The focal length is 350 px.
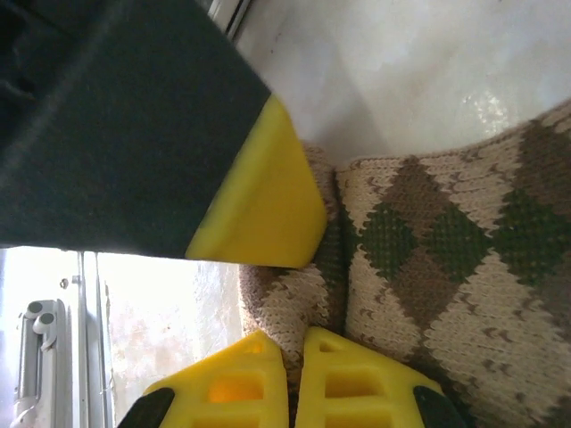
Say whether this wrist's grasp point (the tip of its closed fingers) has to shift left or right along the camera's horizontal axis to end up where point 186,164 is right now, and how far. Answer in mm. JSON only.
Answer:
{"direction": "left", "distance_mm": 17}

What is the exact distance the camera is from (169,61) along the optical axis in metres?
0.051

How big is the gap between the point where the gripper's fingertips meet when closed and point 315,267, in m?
0.023

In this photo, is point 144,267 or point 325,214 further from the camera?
point 144,267

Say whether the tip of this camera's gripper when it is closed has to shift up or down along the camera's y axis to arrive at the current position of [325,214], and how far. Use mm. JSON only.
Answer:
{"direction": "up", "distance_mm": 36}

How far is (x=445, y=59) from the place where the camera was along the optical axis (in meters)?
0.090

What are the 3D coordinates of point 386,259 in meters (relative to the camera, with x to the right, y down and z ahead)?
(0.025, 0.010, 0.086)

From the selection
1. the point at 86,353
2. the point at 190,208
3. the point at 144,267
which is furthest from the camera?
the point at 86,353

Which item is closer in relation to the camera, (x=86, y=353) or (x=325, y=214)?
(x=325, y=214)

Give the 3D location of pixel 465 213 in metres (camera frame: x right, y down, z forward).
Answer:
(0.039, -0.001, 0.076)

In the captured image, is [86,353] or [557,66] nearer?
[557,66]

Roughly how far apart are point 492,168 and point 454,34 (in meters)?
0.040

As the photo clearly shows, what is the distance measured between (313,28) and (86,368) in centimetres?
26.1

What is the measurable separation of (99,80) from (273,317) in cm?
6.4

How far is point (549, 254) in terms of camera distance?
0.065m

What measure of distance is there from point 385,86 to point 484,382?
0.261 feet

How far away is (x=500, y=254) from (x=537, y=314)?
1.2 cm

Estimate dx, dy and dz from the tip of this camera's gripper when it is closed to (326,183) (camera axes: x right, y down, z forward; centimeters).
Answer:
(1.1, -4.5, 1.0)

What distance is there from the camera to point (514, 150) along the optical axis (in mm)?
71

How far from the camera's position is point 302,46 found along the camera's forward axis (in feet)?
0.430

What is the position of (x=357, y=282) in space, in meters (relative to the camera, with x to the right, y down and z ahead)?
(0.019, 0.017, 0.092)

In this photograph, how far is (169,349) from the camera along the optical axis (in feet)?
0.552

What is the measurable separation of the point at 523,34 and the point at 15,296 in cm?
50.0

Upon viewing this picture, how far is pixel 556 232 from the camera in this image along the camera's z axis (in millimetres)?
65

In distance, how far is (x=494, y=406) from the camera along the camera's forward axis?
6.8 centimetres

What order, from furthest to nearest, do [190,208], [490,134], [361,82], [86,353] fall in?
[86,353], [361,82], [490,134], [190,208]

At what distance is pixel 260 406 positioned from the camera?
0.058 metres
